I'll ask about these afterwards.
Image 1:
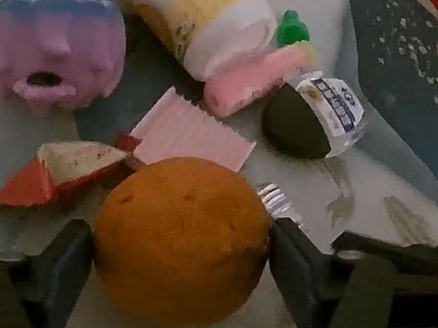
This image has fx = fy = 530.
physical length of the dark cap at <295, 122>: 3 cm
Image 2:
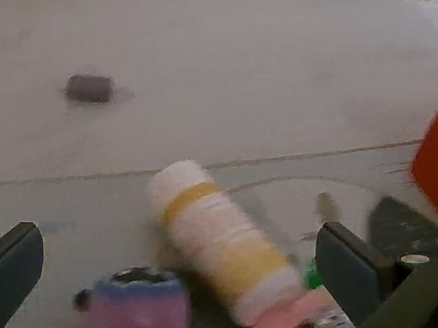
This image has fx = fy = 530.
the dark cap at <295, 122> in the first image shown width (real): 2 cm
